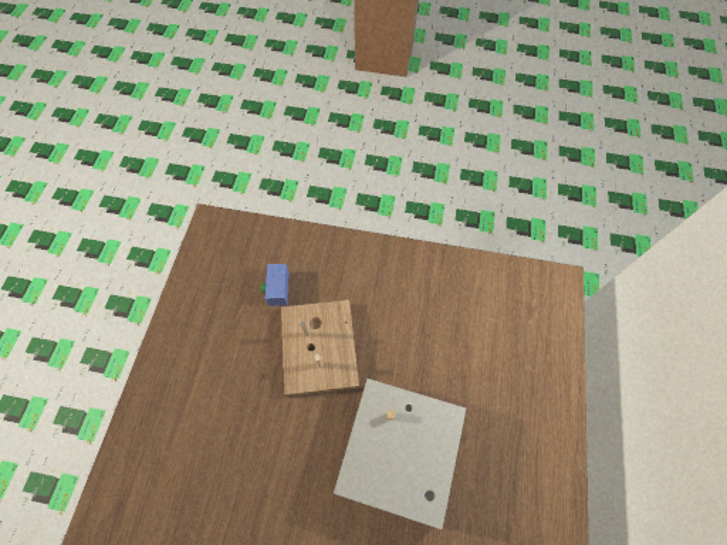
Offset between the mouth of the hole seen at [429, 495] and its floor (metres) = 0.011 metres
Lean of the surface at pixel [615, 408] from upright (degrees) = 0°
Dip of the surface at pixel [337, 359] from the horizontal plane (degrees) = 0°
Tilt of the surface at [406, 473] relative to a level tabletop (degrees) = 0°
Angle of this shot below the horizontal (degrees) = 65°
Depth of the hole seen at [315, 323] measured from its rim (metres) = 0.011 metres
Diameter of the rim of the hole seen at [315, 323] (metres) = 0.021 metres
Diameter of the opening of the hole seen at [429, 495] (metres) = 0.014 metres
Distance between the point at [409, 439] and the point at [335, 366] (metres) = 0.160 metres
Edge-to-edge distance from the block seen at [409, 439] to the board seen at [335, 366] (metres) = 0.011 metres
